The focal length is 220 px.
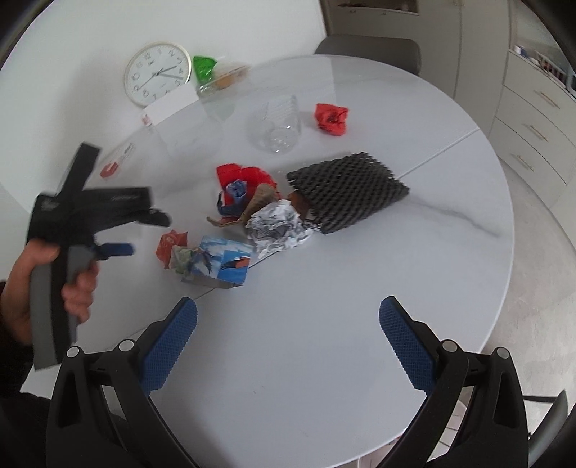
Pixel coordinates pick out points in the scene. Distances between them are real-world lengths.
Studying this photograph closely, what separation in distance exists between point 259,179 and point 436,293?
25.1 centimetres

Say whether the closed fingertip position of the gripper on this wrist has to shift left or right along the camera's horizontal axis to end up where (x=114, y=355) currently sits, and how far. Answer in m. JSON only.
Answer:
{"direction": "left", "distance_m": 0.065}

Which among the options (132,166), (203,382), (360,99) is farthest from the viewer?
(132,166)

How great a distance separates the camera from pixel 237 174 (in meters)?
0.28

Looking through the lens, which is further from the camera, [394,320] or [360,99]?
[360,99]

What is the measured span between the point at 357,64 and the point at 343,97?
0.31m

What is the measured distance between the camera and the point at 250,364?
19.3 cm

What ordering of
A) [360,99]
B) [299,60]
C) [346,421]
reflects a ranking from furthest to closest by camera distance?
1. [299,60]
2. [360,99]
3. [346,421]

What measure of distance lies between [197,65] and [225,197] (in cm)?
66.7

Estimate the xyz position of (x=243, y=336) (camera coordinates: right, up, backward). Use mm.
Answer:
(-45, -102, -209)

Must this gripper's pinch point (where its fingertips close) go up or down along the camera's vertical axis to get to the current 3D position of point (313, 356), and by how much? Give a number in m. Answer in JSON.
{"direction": "down", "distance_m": 0.076}

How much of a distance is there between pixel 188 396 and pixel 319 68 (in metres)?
0.83

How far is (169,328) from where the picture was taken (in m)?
0.08

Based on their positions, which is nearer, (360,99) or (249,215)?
(249,215)

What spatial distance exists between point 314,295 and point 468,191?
10.37 inches

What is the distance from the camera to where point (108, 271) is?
302 mm

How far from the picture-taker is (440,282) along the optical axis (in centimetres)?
19.1

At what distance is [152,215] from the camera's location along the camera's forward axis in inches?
7.64

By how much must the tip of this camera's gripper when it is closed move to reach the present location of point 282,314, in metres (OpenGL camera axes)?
(-0.006, -0.041, -0.085)

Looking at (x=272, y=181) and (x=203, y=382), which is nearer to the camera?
(x=203, y=382)

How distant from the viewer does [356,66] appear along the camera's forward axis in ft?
1.74

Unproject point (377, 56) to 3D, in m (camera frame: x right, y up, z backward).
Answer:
(0.344, 0.689, -0.583)

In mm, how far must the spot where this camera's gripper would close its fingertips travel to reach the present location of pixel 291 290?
98

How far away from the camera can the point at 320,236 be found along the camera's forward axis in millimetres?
251

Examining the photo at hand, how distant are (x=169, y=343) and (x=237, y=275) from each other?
0.14 meters

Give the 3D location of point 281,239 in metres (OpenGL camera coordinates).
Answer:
(-0.006, -0.002, -0.227)

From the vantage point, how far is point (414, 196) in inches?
9.84
